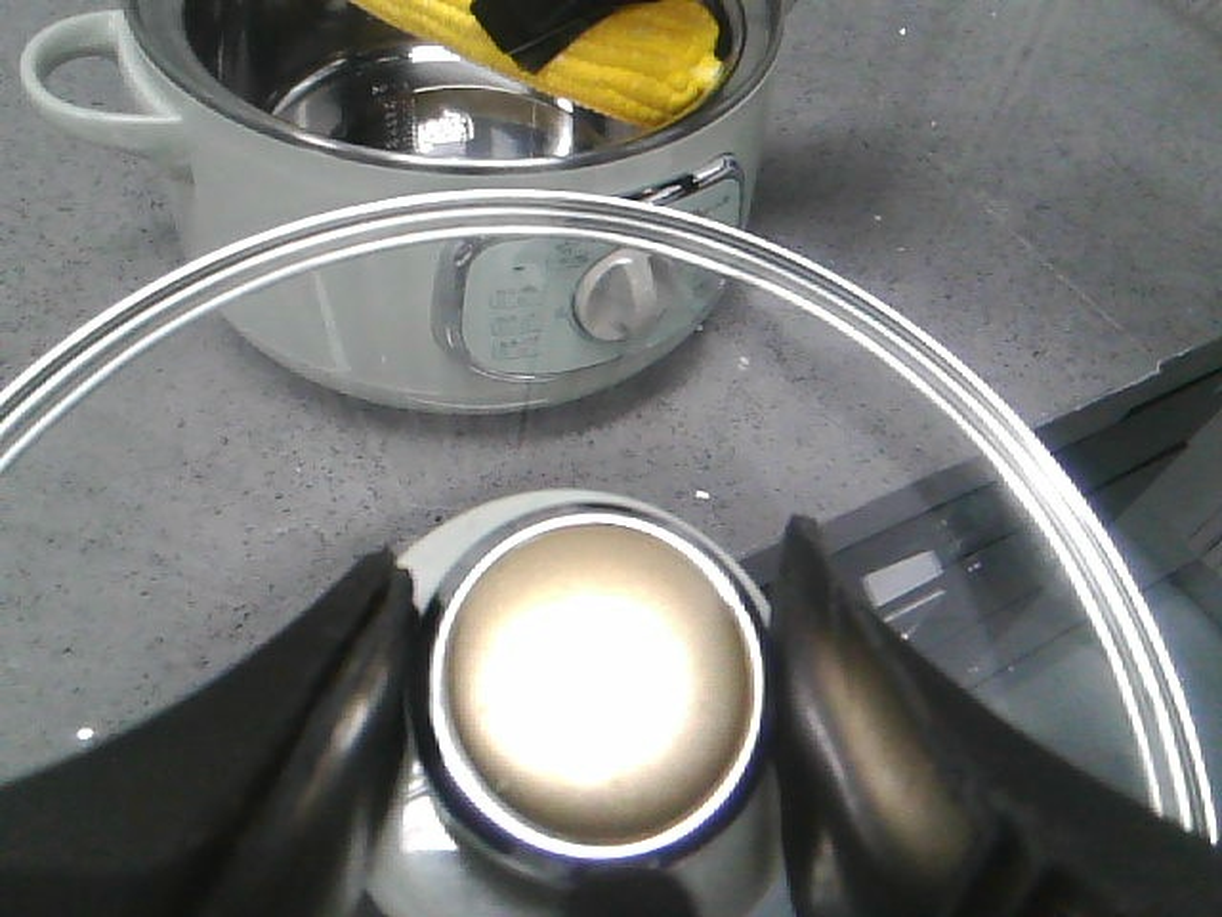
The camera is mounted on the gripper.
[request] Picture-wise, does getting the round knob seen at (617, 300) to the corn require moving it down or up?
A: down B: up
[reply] B
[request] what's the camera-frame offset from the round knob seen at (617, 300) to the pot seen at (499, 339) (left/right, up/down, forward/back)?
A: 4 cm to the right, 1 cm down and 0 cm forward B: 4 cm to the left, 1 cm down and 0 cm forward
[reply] B
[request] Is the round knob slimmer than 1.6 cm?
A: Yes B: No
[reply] B
